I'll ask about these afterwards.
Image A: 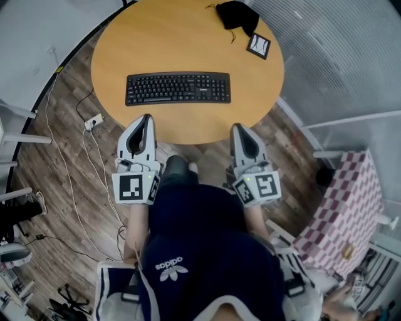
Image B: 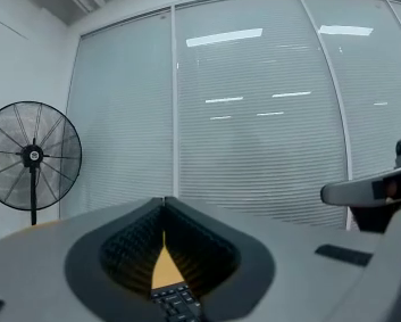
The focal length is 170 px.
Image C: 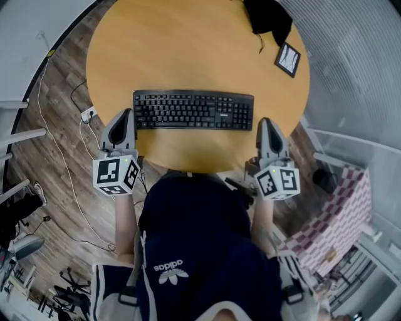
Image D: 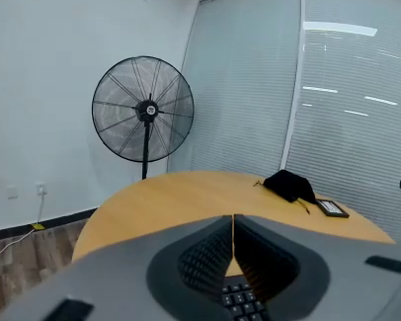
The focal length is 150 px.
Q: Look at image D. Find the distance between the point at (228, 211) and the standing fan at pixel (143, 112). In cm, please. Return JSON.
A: {"answer_cm": 90.7}
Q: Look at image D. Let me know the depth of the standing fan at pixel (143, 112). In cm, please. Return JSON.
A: {"answer_cm": 103.6}
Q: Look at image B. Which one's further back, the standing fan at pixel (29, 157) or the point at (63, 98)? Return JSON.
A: {"answer": "point at (63, 98)"}
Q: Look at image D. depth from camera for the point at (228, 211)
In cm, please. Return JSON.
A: {"answer_cm": 46.7}
